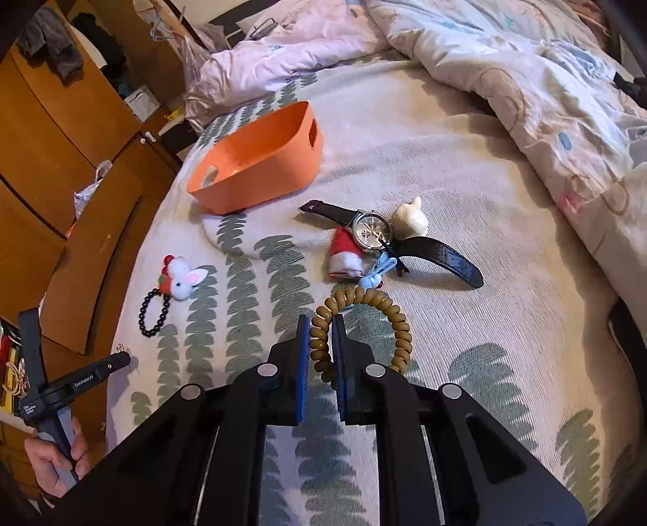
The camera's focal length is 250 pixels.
[request] Are the camera and the point at (448, 91) separated by more than 23 cm? (Y/N)
[reply] Y
[request] Camera-wise, the black-strap watch or the point at (111, 195), which is closer? Not visible? Then just say "NOT_FOUND".
[reply] That would be the black-strap watch.
[request] Find the blue clip. Give the pixel, then the depth in cm. Not visible? Then just say "NOT_FOUND".
[reply] (378, 272), 19.5 cm
[request] Depth reading at the cream bud-shaped ornament? Not visible? Then just say "NOT_FOUND".
[reply] Depth: 19.1 cm.
[request] depth of the point at (467, 135)
[reply] Its depth is about 24.4 cm.
